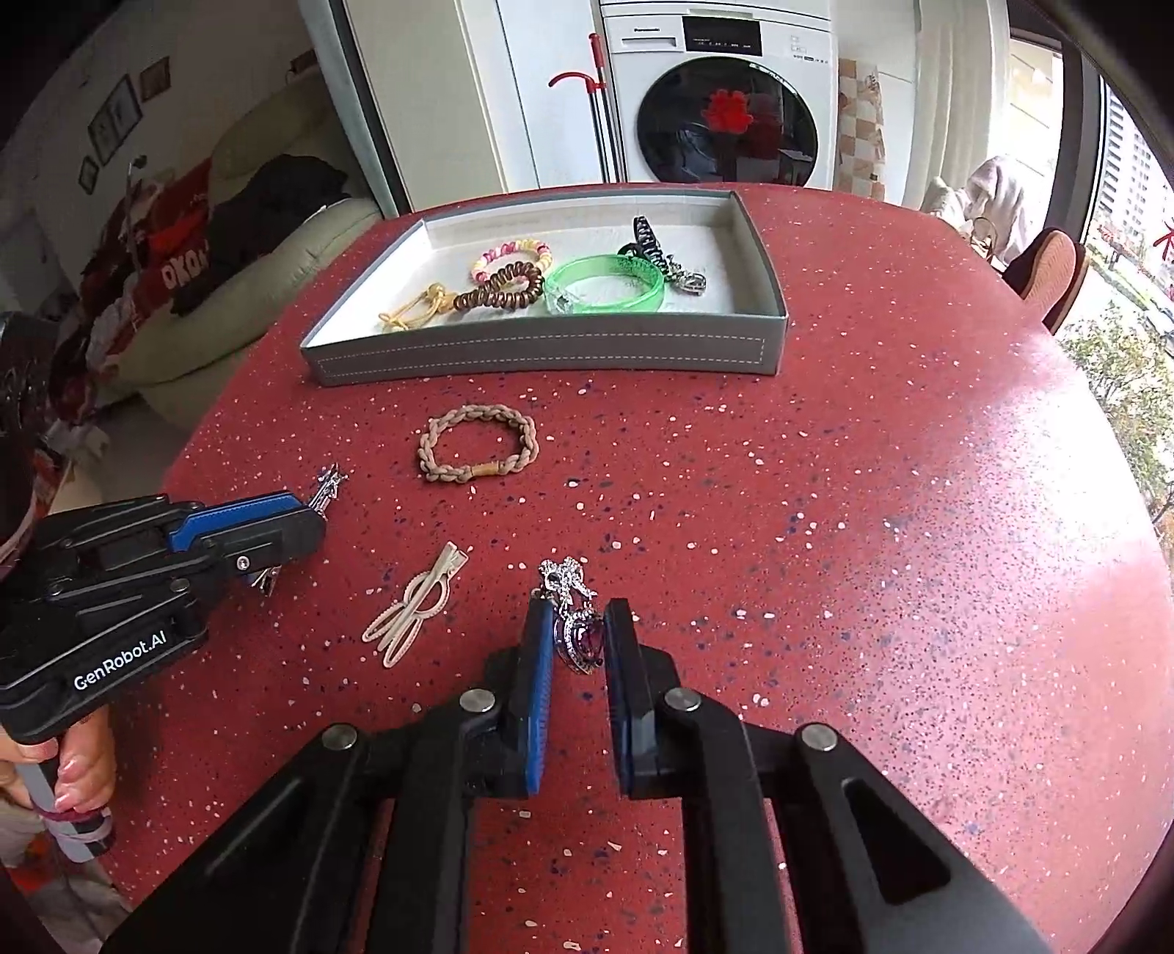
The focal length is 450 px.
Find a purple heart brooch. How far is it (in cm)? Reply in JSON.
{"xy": [580, 635], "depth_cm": 12.2}
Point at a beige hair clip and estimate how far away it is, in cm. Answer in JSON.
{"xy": [415, 604], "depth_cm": 16.7}
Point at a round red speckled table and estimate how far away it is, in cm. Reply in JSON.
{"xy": [881, 514], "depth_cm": 15.9}
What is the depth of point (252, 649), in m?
0.168
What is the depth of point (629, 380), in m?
0.223
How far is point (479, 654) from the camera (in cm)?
15.6
